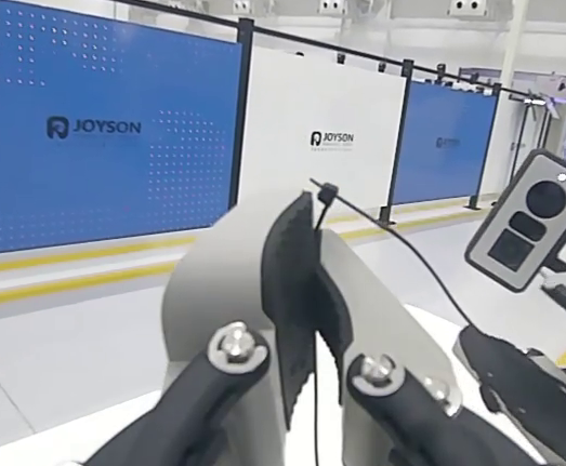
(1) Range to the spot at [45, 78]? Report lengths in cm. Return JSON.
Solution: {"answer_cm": 186}
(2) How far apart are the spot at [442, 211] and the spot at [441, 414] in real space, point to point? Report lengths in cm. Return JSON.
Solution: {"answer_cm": 413}
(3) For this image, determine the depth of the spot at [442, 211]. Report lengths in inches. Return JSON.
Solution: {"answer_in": 158}
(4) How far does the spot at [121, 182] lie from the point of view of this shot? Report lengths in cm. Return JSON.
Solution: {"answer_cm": 220}
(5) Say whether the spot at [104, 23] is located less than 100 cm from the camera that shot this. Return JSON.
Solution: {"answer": false}
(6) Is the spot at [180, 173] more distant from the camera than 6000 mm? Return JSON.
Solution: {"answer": false}
